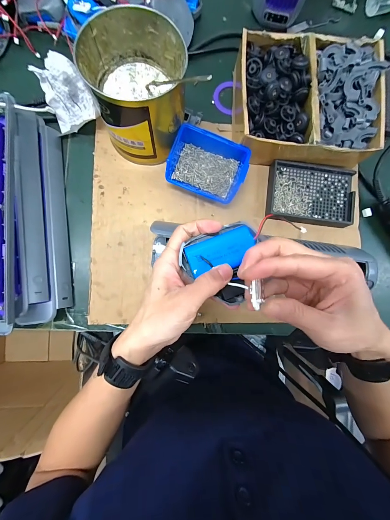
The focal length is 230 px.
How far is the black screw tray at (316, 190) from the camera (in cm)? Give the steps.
Opposite edges: (267, 188), (354, 199)
Actual size ≈ 14.4 cm
Size in pixels = sqrt((354 - 267)^2 + (199 - 188)^2) = 88 px
Depth = focal length * actual size / size in pixels = 230 * 14.4 / 88 = 37.6 cm
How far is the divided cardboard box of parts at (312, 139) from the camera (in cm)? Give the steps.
Opposite edges: (232, 96), (385, 96)
Actual size ≈ 23.4 cm
Size in pixels = 385 - 232 = 153 px
Depth = focal length * actual size / size in pixels = 230 * 23.4 / 153 = 35.2 cm
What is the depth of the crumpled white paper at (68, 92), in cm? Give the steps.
Opposite edges: (47, 52), (84, 124)
Actual size ≈ 11.8 cm
Size in pixels = sqrt((84 - 47)^2 + (124 - 52)^2) = 81 px
Depth = focal length * actual size / size in pixels = 230 * 11.8 / 81 = 33.5 cm
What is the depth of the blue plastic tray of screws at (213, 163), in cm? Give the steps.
Opposite edges: (170, 149), (244, 181)
Actual size ≈ 12.3 cm
Size in pixels = sqrt((244 - 170)^2 + (181 - 149)^2) = 81 px
Depth = focal length * actual size / size in pixels = 230 * 12.3 / 81 = 34.9 cm
